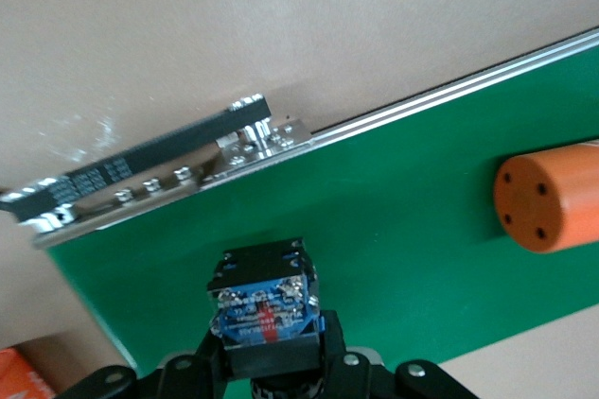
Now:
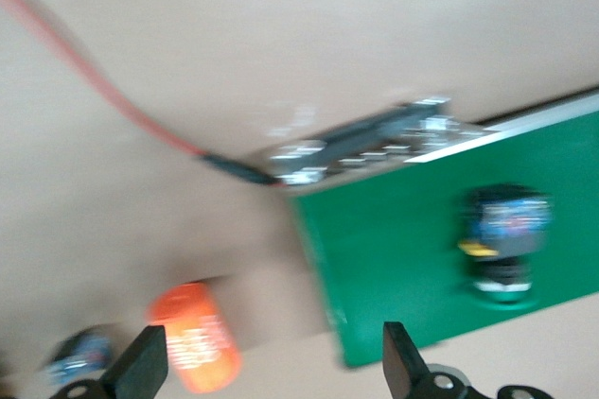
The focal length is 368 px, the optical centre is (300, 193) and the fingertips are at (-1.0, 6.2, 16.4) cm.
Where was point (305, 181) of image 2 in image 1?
[48, 228]
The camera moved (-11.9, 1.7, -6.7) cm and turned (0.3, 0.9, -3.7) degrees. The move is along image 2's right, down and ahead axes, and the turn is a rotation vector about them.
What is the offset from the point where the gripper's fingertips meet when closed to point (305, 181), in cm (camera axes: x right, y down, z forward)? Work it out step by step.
In image 1: (48, 228)
Lens distortion: small
Without the rotation = (48, 228) rotated by (-0.3, -0.9, 3.7) degrees = (37, 214)
Parallax in x = 37 − 305 = -268 px
Pixels from centre = 37 − 300 = -263 px
Depth = (focal length × move right − pixels from centre × move ahead) ÷ parallax = (368 × (-11.9) − (-263) × (-6.7)) ÷ (-268) = (-4379.2 − 1762.1) ÷ (-268) = -6141.3 ÷ (-268) = 22.9 cm
Right of the camera = (x − centre x) × depth ÷ focal length = (305 − 300) × 22.9 ÷ 368 = 0.3 cm
Down from the camera = (y − centre y) × depth ÷ focal length = (181 − 193) × 22.9 ÷ 368 = -0.7 cm
From the fingertips = (right, down, depth) − fingertips = (0.3, -0.7, 22.9) − (-1.0, 6.2, 16.4) = (1.3, -6.9, 6.5) cm
Between the fingers? no
